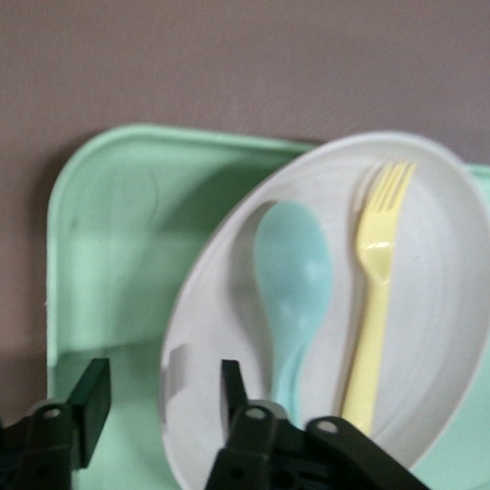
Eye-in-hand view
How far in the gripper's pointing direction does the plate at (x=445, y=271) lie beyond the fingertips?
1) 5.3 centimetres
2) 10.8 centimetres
1) 5.3 centimetres
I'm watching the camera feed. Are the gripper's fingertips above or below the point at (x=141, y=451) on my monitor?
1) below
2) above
2) above
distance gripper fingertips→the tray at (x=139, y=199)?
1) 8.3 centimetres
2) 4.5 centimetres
1) 8.3 centimetres
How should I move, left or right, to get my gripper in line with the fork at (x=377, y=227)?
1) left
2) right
2) right
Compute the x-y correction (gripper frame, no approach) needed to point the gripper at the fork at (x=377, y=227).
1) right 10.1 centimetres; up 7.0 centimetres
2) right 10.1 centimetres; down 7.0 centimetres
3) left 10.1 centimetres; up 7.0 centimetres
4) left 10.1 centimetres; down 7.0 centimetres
1) right 10.1 centimetres; up 7.0 centimetres
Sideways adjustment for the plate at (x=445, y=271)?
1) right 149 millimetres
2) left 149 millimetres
1) right 149 millimetres
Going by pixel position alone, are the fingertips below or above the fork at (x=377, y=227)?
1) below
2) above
1) below
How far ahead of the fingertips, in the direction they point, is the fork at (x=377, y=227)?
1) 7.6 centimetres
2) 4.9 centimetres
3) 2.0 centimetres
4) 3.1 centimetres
4) 3.1 centimetres
